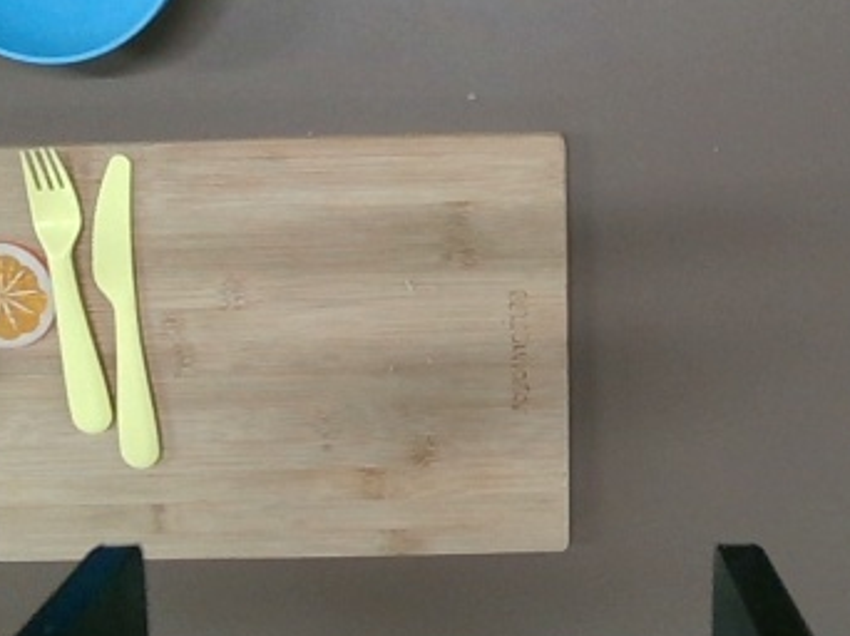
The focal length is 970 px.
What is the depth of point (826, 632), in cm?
56.8
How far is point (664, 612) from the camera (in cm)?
56.6
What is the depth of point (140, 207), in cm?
51.1
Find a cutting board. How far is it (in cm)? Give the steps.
Location: (354, 296)
Opposite edges: (268, 140), (275, 555)
Span in the image = √((275 − 268)² + (555 − 140)²) = 415 px
Actual span ≈ 23.7 cm
Distance from the camera = focal length × actual span ÷ span in the image = 970 × 23.7 ÷ 415 = 55.4 cm
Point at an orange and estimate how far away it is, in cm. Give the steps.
Location: (1, 291)
Opposite edges: (2, 244), (2, 346)
Span in the image = 346 − 244 = 102 px
Actual span ≈ 5.6 cm
Distance from the camera = focal length × actual span ÷ span in the image = 970 × 5.6 ÷ 102 = 53.3 cm
